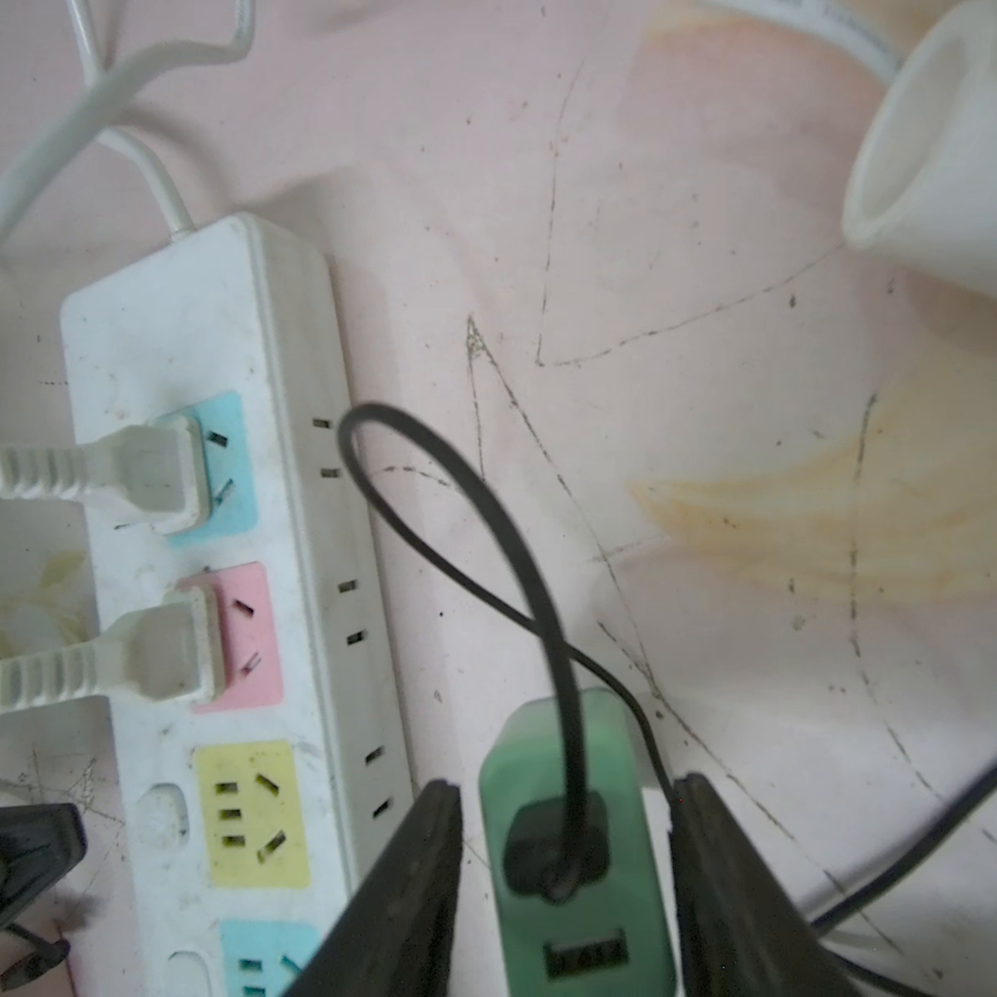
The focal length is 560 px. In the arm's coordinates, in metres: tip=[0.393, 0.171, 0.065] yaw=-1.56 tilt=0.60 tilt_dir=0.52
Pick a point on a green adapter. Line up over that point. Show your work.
Green adapter: at (591, 946)
Where the gripper would land: (562, 811)
Gap right in the picture ≈ 0.010 m
Gap up in the picture ≈ -0.006 m
Picture right, in the arm's axes = (cos(yaw), sin(yaw)) = (cos(-1.56), sin(-1.56)) = (0.011, -1.000)
Picture up, in the arm's axes = (-sin(yaw), cos(yaw)) = (1.000, 0.011)
Move = gap right · picture right + gap up · picture up = 0.010 · (0.011, -1.000) + (-0.006) · (1.000, 0.011) = (-0.006, -0.010) m
Goal = tip + move = (0.393, 0.171) + (-0.006, -0.010) = (0.387, 0.161) m
Distance to move = √((-0.006)² + (-0.010)²) = 0.012 m
Lined up before moving (within 0.02 m)? 0.012 < 0.02, so yes
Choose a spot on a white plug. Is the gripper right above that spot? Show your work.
White plug: at (137, 475)
Where the gripper would land: (562, 811)
Gap right in the picture ≈ -0.114 m
Gap up in the picture ≈ 0.056 m
Picture right, in the arm's axes = (cos(yaw), sin(yaw)) = (cos(-1.56), sin(-1.56)) = (0.011, -1.000)
Picture up, in the arm's axes = (-sin(yaw), cos(yaw)) = (1.000, 0.011)
Move = gap right · picture right + gap up · picture up = -0.114 · (0.011, -1.000) + 0.056 · (1.000, 0.011) = (0.055, 0.115) m
Goal = tip + move = (0.393, 0.171) + (0.055, 0.115) = (0.448, 0.286) m
Distance to move = √(0.055² + 0.115²) = 0.127 m
Lined up (within 0.02 m)? 0.127 ≥ 0.02, so no
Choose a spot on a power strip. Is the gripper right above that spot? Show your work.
Power strip: at (264, 780)
Where the gripper would land: (562, 811)
Gap right in the picture ≈ -0.088 m
Gap up in the picture ≈ -0.016 m, ignoring height (the point only appears above the landing spot because of the viewpoint)
Picture right, in the arm's axes = (cos(yaw), sin(yaw)) = (cos(-1.56), sin(-1.56)) = (0.011, -1.000)
Picture up, in the arm's axes = (-sin(yaw), cos(yaw)) = (1.000, 0.011)
Move = gap right · picture right + gap up · picture up = -0.088 · (0.011, -1.000) + (-0.016) · (1.000, 0.011) = (-0.017, 0.088) m
Goal = tip + move = (0.393, 0.171) + (-0.017, 0.088) = (0.376, 0.259) m
Distance to move = √((-0.017)² + 0.088²) = 0.090 m
Lined up (within 0.02 m)? 0.090 ≥ 0.02, so no
